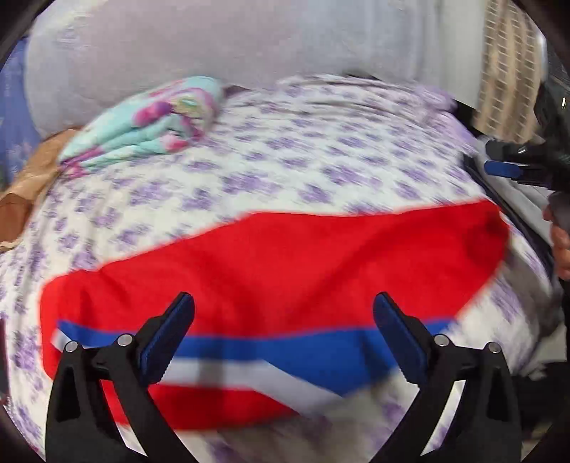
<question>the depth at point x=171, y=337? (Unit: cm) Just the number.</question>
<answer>7.9</answer>
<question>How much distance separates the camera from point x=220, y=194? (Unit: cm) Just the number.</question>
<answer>28.7</answer>
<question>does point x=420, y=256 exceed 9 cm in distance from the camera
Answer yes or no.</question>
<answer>yes</answer>
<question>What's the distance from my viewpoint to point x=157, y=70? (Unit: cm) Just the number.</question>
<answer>53.0</answer>
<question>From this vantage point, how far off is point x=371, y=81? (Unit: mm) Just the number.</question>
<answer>644</answer>
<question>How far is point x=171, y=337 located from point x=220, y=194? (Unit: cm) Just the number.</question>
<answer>23.3</answer>
